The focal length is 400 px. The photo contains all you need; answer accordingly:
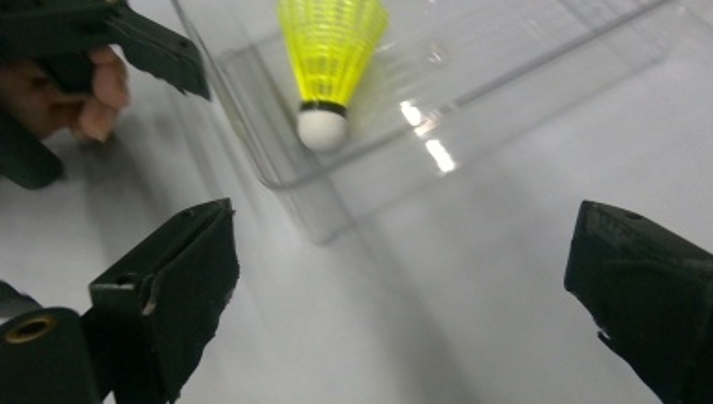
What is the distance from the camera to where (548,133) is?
233mm

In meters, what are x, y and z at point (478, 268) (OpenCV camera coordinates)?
(0.063, 0.035, 0.208)

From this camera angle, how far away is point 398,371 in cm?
19.3

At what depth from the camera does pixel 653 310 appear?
0.07 m

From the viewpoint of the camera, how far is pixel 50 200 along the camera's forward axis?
0.787ft

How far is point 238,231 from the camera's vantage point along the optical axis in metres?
0.22

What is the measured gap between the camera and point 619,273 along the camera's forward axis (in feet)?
0.25

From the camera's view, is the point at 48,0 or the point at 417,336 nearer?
the point at 48,0

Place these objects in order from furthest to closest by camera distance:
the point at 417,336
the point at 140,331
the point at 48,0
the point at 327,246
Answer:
the point at 327,246, the point at 417,336, the point at 48,0, the point at 140,331

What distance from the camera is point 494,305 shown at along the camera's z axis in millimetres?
200

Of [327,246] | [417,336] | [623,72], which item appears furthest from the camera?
[623,72]

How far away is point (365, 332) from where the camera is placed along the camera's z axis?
200mm

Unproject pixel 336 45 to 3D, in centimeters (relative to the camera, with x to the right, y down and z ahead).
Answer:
(-1.1, -8.4, 21.3)

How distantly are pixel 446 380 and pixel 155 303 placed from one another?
0.535ft

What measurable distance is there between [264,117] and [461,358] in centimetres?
17.8

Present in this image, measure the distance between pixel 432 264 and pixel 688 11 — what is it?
243 millimetres

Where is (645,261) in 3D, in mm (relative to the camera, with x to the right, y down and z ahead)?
(52, 11, 71)

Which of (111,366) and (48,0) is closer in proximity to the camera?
(111,366)

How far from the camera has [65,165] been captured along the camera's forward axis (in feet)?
0.82

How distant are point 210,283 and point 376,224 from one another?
0.15 m

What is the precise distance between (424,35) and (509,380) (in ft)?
0.70

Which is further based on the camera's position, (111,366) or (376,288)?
(376,288)

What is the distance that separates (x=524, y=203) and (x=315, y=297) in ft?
0.41
